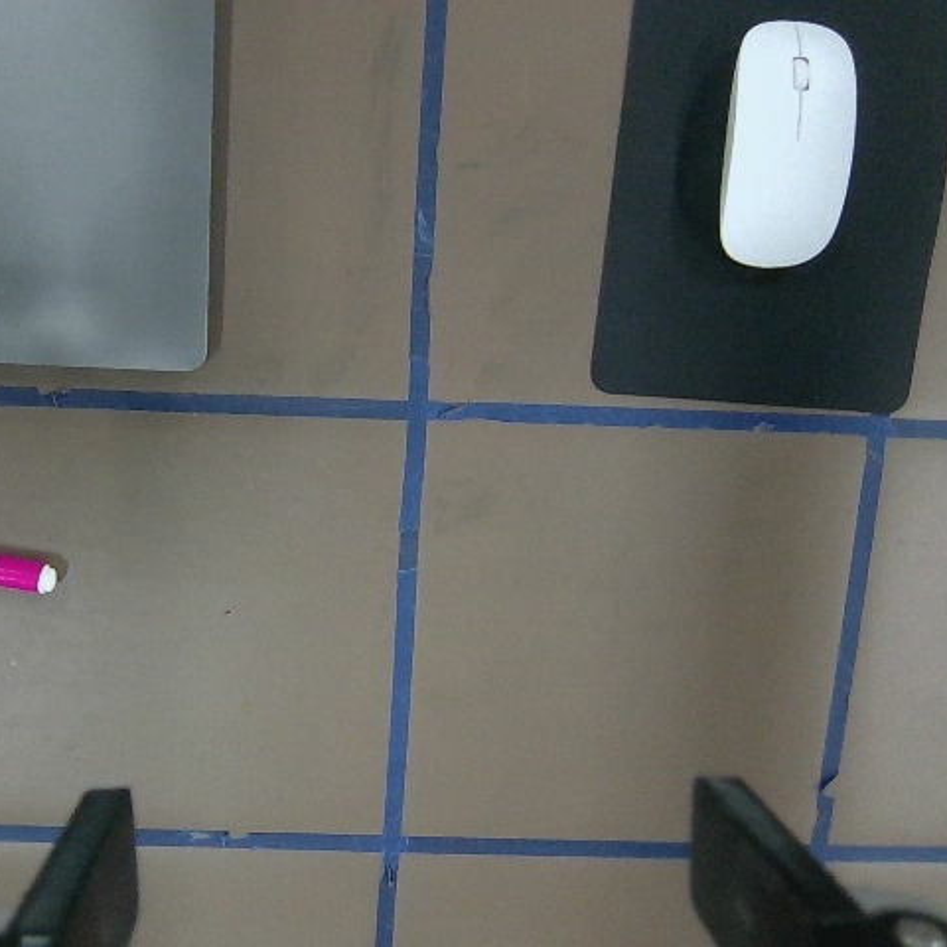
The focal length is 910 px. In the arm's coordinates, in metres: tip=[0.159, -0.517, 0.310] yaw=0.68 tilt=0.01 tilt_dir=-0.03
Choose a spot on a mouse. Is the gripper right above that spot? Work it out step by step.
Mouse: pixel (794, 93)
Going straight down, the gripper lands at: (360, 525)
Gap right in the image ≈ 0.200 m
Gap up in the image ≈ 0.203 m
Image right, in the arm's axes = (cos(yaw), sin(yaw)) = (cos(0.68), sin(0.68)) = (0.778, 0.629)
Image up, in the arm's axes = (-sin(yaw), cos(yaw)) = (-0.629, 0.778)
Move = gap right · image right + gap up · image up = 0.200 · (0.778, 0.629) + 0.203 · (-0.629, 0.778) = (0.028, 0.284) m
Goal = tip + move = (0.159, -0.517) + (0.028, 0.284) = (0.187, -0.233) m
Length of the move = √(0.028² + 0.284²) = 0.285 m
Lined up (within 0.02 m)? 0.285 ≥ 0.02, so no
